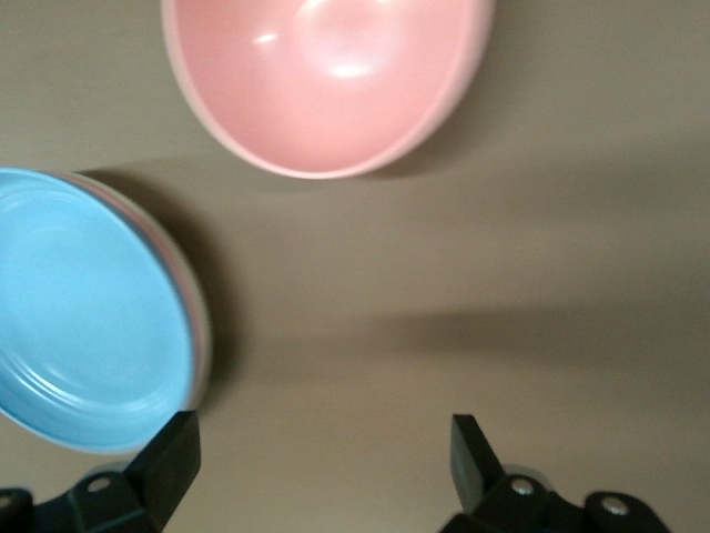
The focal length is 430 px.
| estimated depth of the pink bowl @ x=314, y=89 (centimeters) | 22.9 |
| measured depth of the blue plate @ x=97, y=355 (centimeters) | 30.8 |
